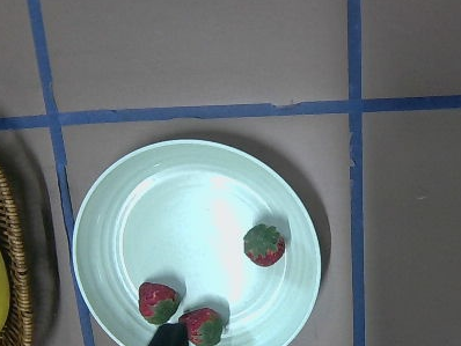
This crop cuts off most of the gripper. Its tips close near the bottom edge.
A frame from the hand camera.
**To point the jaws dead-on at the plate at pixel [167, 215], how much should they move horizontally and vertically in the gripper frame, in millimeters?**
132 millimeters to the left and 26 millimeters down

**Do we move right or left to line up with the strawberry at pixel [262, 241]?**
Left

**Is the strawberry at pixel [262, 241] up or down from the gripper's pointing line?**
Down

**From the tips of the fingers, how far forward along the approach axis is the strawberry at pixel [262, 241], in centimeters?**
~24.3 centimeters

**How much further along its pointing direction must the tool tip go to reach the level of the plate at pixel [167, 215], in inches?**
~10.7 inches

